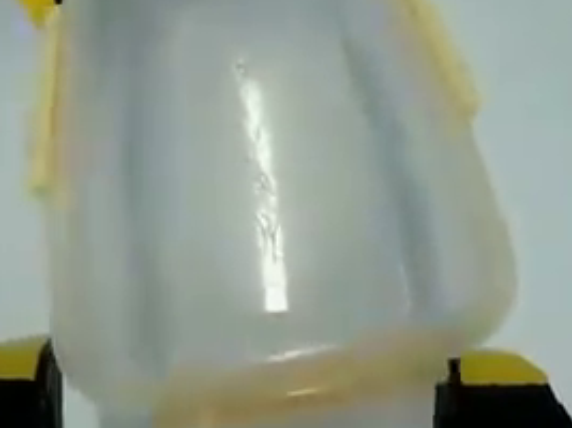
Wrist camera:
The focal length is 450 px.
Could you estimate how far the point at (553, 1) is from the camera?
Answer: ~206 mm
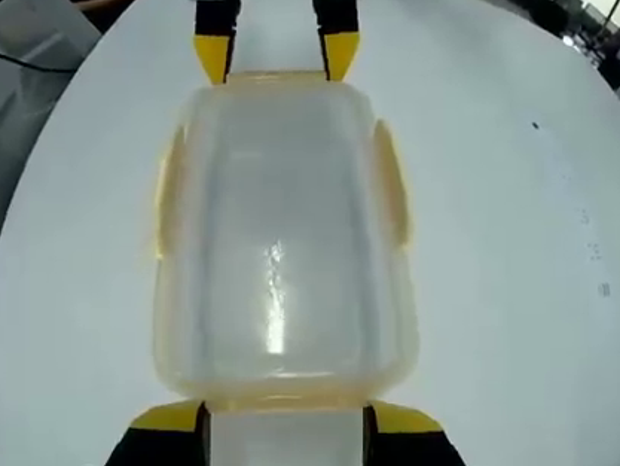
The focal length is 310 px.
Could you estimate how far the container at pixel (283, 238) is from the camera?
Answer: ~191 mm
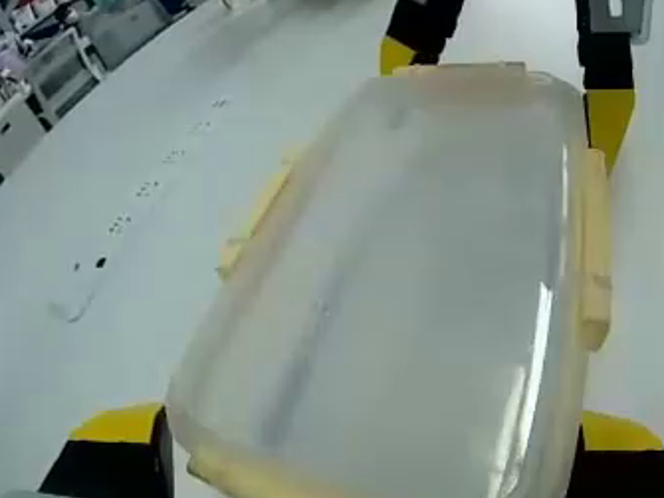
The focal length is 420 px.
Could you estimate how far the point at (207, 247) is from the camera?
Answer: ~268 mm
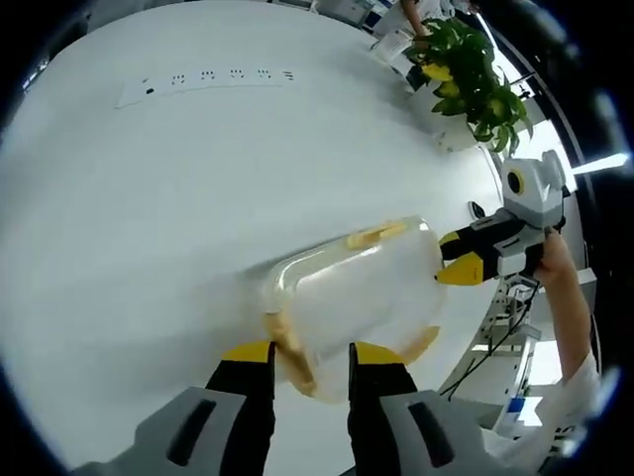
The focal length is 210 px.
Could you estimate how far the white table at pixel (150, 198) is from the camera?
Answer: ~145 mm
